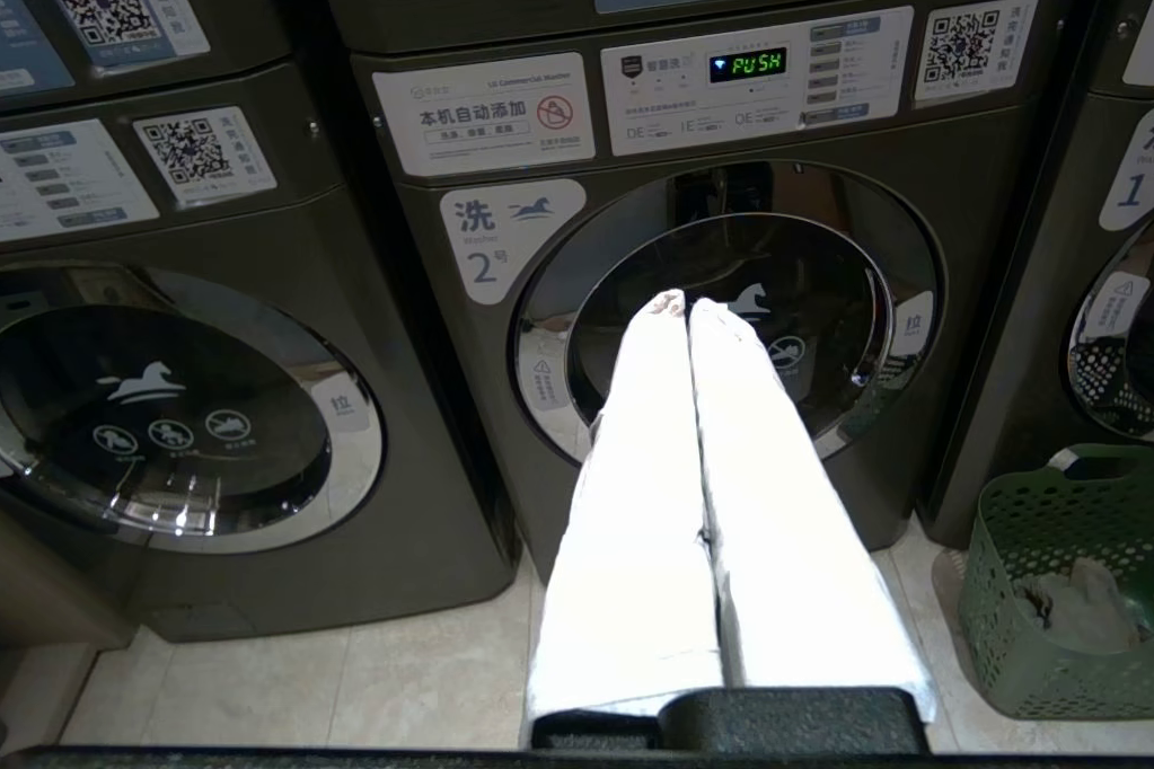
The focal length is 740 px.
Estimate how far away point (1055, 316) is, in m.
0.95
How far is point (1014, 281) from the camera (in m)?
0.95
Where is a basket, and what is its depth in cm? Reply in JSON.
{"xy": [1126, 589], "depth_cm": 125.9}
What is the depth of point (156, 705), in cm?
132.6
